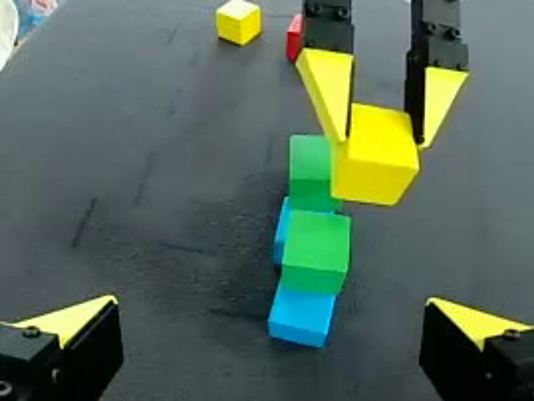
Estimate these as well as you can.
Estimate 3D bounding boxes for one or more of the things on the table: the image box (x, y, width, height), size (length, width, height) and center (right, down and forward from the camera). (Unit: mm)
blue cube: [268, 286, 69, 61]; [30, 23, 32]; [17, 65, 217] mm

